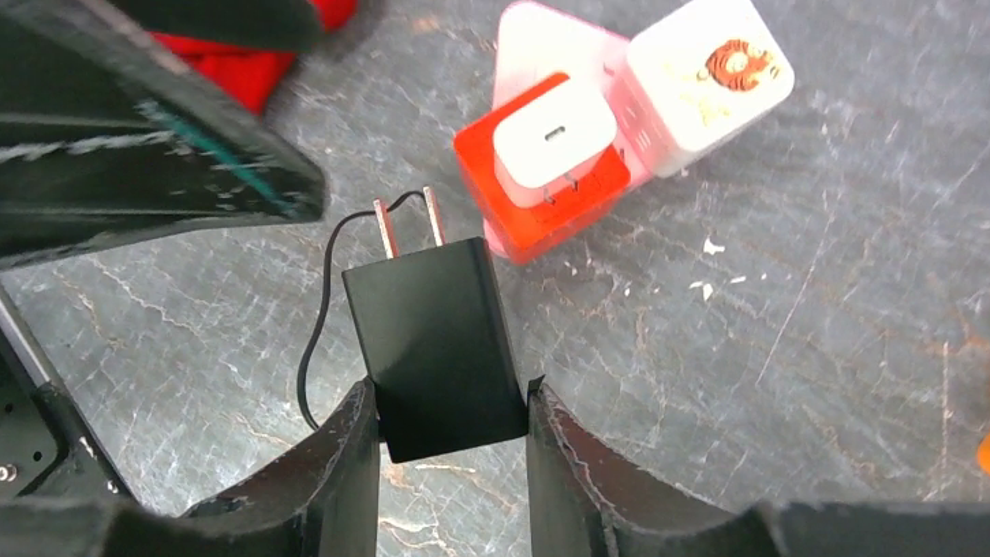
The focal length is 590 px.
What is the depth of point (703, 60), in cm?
24.9
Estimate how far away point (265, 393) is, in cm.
35.5
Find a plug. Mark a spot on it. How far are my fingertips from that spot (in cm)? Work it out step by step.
Where the fingertips would meet: pixel (457, 394), depth ≈ 15.0 cm
Plug: pixel (425, 292), depth ≈ 13.5 cm
Ahead = object depth - fingertip depth = 13.5 - 15.0 = -1.5 cm
Right of the fingertips ≈ -0.7 cm
Down from the fingertips ≈ -2.5 cm
Straight-line distance = √(ahead² + right² + down²) = √((-1.5)² + (-0.7)² + (-2.5)²) = 3.0 cm
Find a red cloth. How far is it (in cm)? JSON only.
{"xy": [247, 70], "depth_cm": 36.3}
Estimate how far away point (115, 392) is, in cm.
37.3
